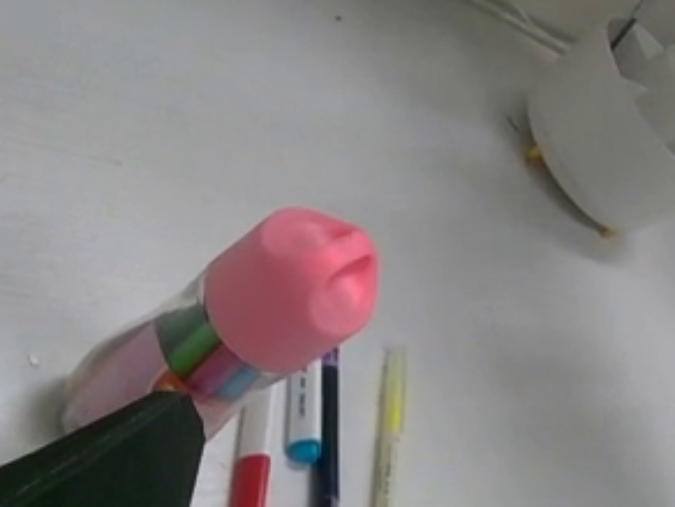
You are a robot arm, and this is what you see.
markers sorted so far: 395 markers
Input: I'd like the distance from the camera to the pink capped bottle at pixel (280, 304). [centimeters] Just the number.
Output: 25.0
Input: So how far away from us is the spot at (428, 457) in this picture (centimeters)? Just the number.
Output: 43.1
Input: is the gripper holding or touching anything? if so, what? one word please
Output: unclear
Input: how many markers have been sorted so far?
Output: 395 markers have been sorted so far.
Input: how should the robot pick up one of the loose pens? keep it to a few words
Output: grip gently around the middle
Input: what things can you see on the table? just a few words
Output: bottle, pens and markers, white pot
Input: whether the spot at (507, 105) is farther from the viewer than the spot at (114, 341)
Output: Yep
